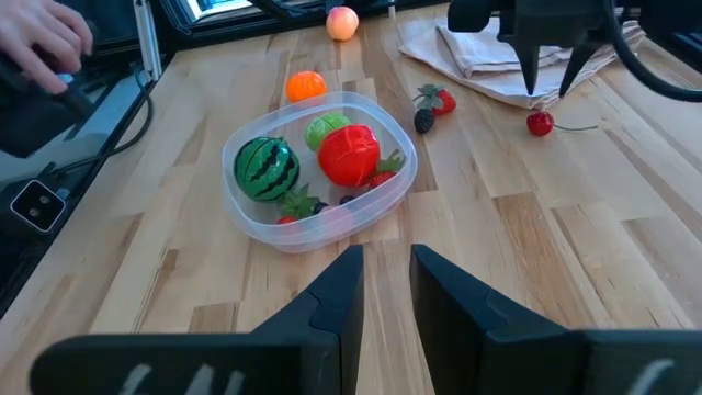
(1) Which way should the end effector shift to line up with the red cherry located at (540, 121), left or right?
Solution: Right
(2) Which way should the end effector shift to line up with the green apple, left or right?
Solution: Left
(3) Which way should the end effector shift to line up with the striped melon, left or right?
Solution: Left
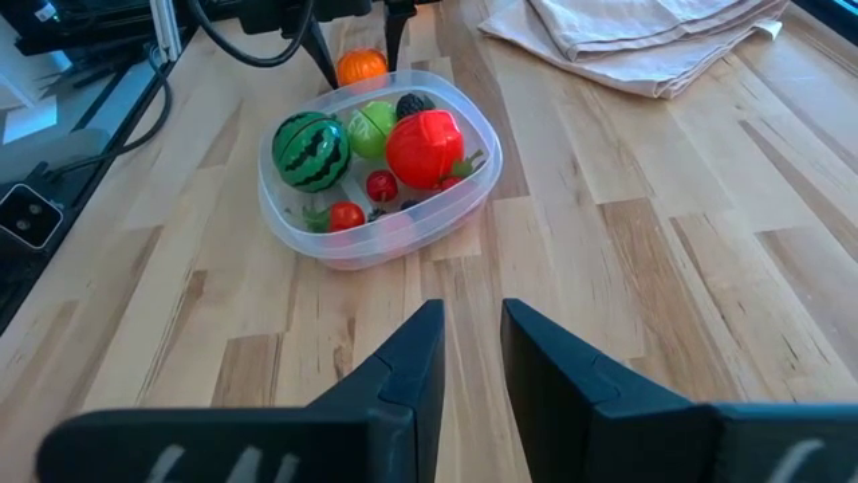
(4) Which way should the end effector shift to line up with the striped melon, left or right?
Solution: Left
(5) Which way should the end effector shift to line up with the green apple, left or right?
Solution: Left
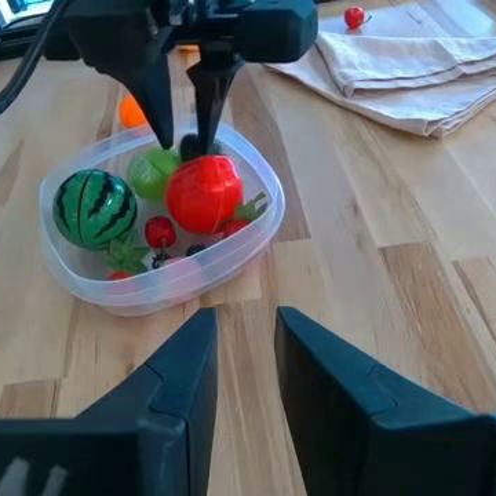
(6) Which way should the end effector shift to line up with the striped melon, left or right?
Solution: Left
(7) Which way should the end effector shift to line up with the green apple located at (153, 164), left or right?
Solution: Left
